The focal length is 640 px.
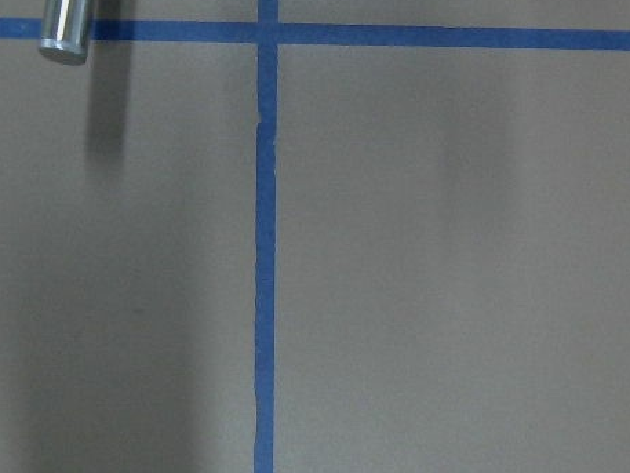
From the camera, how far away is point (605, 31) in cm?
32.0

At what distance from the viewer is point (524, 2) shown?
1.046ft

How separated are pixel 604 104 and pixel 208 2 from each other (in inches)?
8.02

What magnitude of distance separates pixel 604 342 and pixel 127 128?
0.262m

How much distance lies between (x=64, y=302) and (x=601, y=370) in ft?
0.894

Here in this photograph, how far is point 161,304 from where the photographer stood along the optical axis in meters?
0.317

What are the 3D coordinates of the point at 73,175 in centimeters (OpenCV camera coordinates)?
(-11.8, -3.0, 31.6)

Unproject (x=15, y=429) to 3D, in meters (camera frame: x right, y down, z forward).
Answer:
(-0.148, 0.096, 0.316)

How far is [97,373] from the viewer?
31.7 centimetres

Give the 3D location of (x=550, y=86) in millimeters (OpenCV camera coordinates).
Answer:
(118, -75, 319)

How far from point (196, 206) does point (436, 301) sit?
12.9cm

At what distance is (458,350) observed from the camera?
32.0 cm

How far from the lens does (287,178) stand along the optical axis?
318 mm

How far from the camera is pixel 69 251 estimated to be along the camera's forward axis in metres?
0.316

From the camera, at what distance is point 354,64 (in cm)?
31.8

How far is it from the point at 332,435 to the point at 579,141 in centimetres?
19.3

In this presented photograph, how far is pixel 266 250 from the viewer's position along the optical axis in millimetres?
318

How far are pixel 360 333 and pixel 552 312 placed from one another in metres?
0.098
